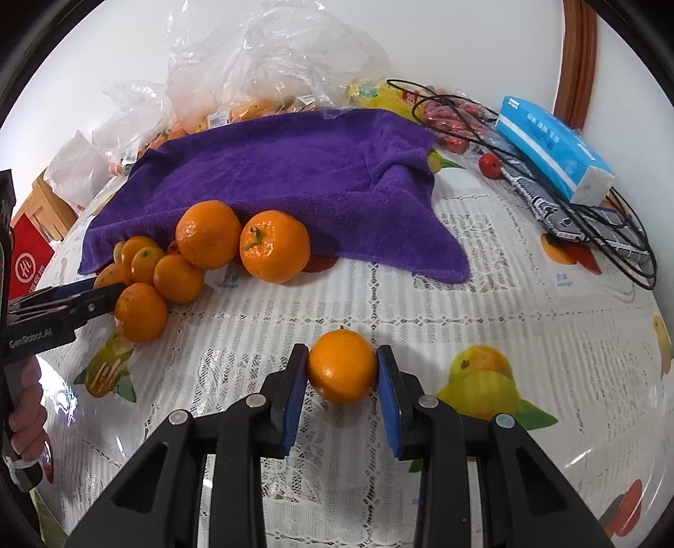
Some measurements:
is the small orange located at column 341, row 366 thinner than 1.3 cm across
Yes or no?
no
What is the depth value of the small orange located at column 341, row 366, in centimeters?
about 10.1 cm
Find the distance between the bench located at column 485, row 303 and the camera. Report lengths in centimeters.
about 14.3 cm
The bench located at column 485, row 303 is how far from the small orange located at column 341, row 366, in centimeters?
about 10.0 cm
